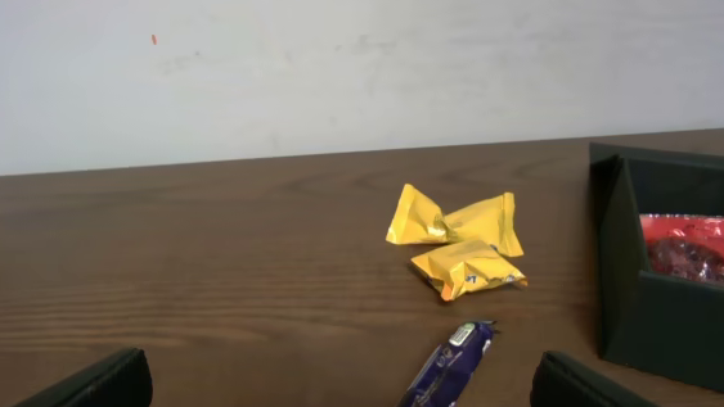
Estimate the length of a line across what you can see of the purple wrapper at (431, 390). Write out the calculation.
True size ≈ 2.8 cm
Opposite edges: (415, 378), (454, 406)
Apparent size = sqrt((454 - 415)^2 + (406 - 378)^2) = 48 px
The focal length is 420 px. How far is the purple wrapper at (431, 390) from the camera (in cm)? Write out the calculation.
Distance from the camera = focal length * true size / apparent size = 420 * 2.8 / 48 = 24.5 cm
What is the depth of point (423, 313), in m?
0.328
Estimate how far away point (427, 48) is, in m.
0.542
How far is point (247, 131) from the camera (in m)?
0.593
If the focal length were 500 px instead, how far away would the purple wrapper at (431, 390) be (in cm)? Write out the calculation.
Distance from the camera = focal length * true size / apparent size = 500 * 2.8 / 48 = 29.2 cm
